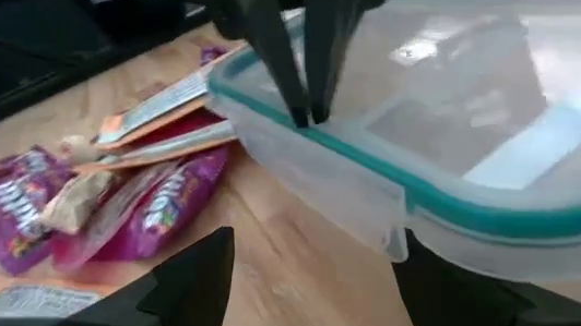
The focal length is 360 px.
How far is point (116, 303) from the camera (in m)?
0.061
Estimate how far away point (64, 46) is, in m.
0.631
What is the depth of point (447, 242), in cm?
7.6
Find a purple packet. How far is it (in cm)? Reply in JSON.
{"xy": [168, 207], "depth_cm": 19.0}
